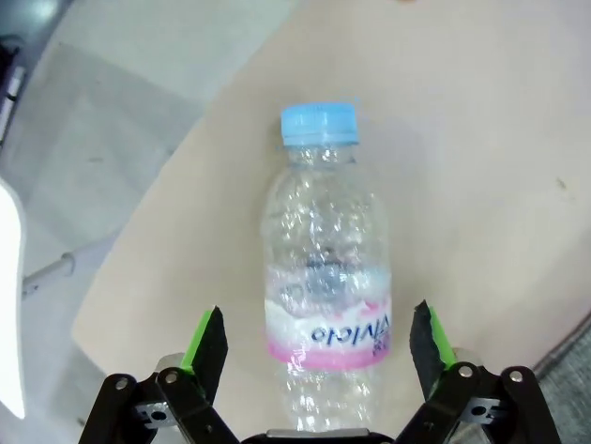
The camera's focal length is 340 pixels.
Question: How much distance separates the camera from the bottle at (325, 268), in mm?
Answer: 126 millimetres.

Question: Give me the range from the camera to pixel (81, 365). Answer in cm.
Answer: 136.8 centimetres.

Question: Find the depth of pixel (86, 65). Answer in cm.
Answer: 101.0 centimetres.

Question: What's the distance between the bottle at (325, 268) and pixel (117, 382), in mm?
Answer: 84 millimetres.

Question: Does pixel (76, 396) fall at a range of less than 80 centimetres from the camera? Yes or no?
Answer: No.

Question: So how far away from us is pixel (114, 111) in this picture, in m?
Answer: 1.046 metres.

